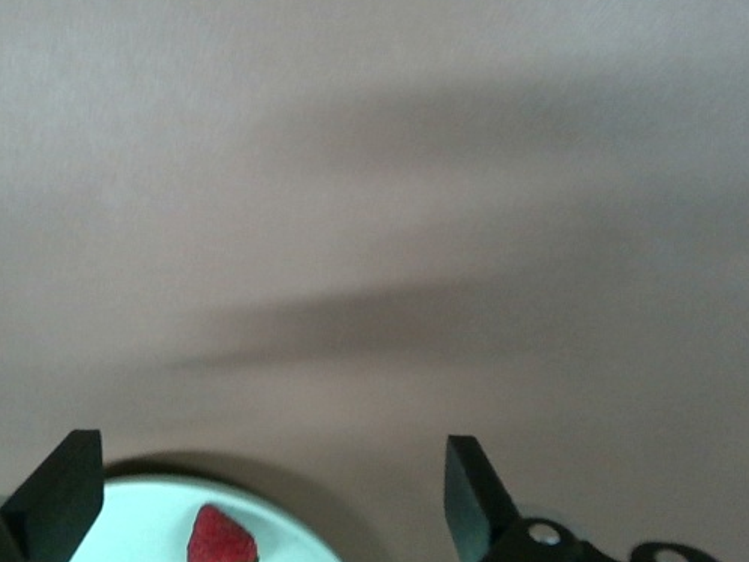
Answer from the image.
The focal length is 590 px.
Prompt: Based on this camera view, which vertical direction (down or up) decreases the gripper's distance from the red strawberry located at 221,549?
Response: down

Prompt: so is the plate located at 131,556 within 83 mm of the fingertips in a straight line or what?
Response: no

Prompt: Assuming the gripper stays put, which way should the red strawberry located at 221,549 be moved to align with it? Answer left or right.
Response: right

